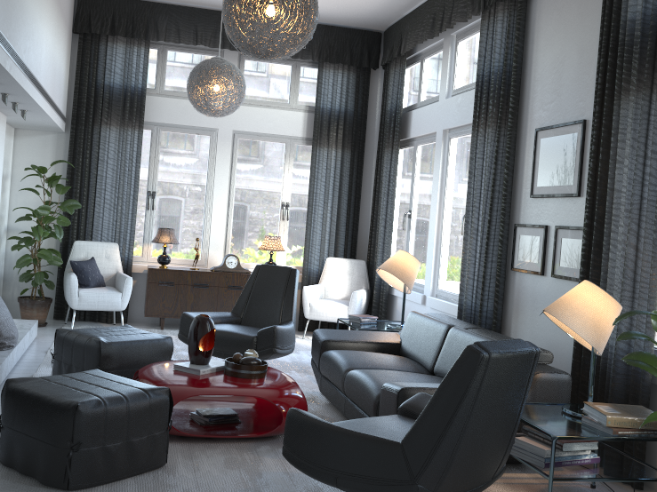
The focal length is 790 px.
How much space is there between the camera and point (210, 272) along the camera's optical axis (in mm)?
7818

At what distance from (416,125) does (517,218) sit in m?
2.37

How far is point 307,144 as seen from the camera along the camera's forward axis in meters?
8.49

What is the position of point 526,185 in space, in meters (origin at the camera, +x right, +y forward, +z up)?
(1.35, 5.42, 0.42)

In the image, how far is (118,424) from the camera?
3.40 m

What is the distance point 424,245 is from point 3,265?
415cm

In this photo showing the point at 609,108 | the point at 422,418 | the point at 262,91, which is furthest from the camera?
the point at 262,91

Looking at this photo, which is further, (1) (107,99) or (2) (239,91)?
(1) (107,99)

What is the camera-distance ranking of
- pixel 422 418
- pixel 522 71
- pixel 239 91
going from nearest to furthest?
pixel 422 418, pixel 522 71, pixel 239 91

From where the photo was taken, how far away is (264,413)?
187 inches

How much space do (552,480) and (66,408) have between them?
1999mm

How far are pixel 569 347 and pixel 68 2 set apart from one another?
213 inches

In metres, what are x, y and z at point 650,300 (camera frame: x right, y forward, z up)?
(1.57, 3.91, -0.27)

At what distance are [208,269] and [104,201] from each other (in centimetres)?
126

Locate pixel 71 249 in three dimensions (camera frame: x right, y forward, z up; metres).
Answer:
(-2.52, 7.66, -0.04)

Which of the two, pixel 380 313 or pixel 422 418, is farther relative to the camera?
pixel 380 313

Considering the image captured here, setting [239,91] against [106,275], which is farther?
[106,275]

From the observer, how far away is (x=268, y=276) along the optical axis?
6.24m

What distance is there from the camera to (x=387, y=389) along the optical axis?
156 inches

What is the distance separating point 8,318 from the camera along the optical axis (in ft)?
17.9

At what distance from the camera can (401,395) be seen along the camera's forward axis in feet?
12.5

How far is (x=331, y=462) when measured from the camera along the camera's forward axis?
296cm

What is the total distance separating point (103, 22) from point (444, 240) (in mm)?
4015
